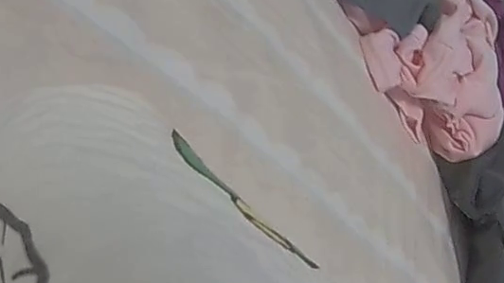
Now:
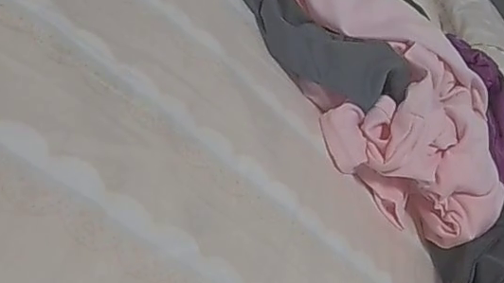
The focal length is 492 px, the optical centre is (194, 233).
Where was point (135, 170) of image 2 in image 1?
[253, 92]
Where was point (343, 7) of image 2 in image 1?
out of view
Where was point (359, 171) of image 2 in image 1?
[391, 91]
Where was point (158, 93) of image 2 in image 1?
[256, 18]
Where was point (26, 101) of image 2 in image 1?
[170, 26]
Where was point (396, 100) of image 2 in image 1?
[429, 30]
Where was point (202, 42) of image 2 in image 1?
out of view
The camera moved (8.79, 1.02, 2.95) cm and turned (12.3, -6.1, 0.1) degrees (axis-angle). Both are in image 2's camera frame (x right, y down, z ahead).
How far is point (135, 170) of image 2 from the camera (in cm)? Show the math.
Match in image 1: (253, 92)
Lens distortion: small
With the camera's turn undone = (253, 92) rotated by (-12.3, 6.1, -0.1) degrees = (304, 200)
Parallax in x = 304 - 135 = 169 px
Pixels from centre = 304 - 194 = 110 px
Depth = (focal length * move right - pixels from centre * move ahead) / parallax = (492 * 8.79 - 110 * 2.95) / 169 = (4324.68 - 324.5) / 169 = 4000.18 / 169 = 23.7 cm
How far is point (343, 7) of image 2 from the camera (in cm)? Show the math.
Match in image 1: out of view, so can't triangulate
Depth by eye ≈ 39.5 cm
